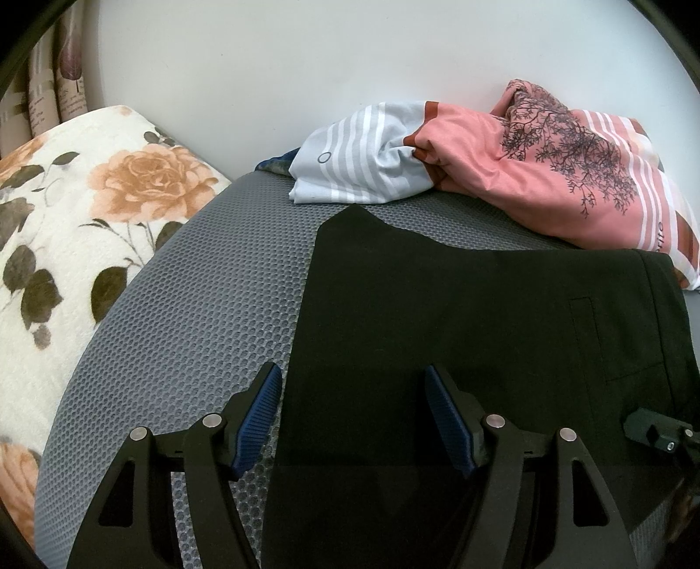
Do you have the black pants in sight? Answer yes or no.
Yes
